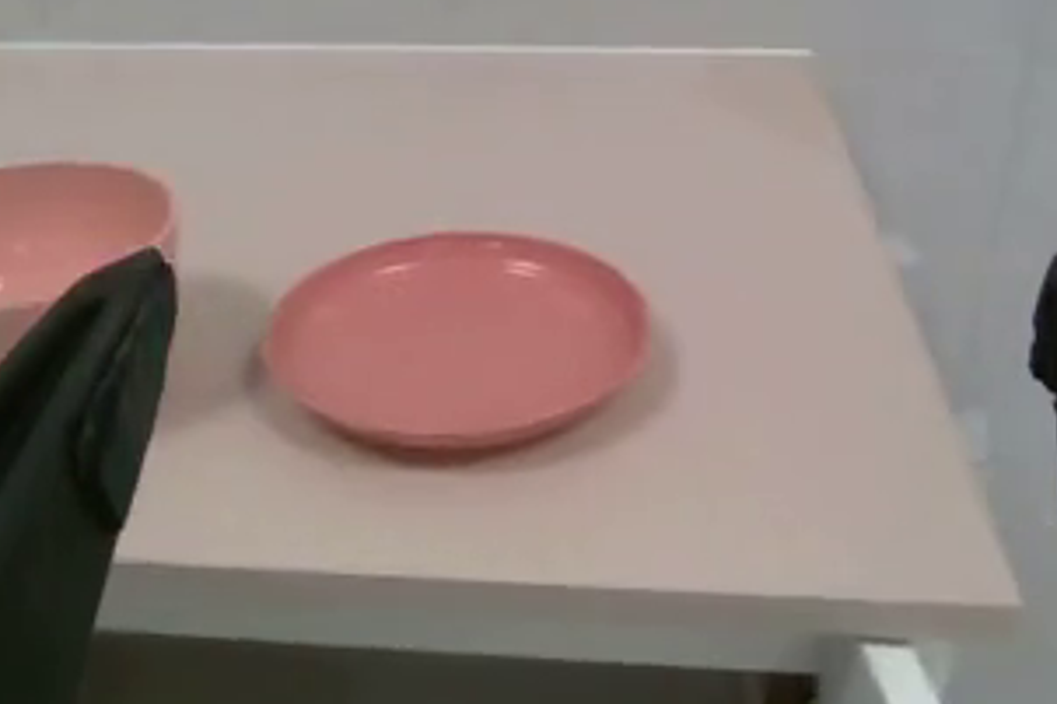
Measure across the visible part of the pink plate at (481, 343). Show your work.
True span ≈ 16.4 cm
Endpoints: (267, 343), (645, 343)
Apparent span = 645 − 267 = 378 px
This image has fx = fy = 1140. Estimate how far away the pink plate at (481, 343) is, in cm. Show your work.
Distance = focal length × true span ÷ apparent span = 1140 × 16.4 ÷ 378 = 49.5 cm
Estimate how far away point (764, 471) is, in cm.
43.4
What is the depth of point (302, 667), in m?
0.793
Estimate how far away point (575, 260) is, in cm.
54.2
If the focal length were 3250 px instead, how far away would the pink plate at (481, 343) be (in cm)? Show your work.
Distance = focal length × true span ÷ apparent span = 3250 × 16.4 ÷ 378 = 141.0 cm
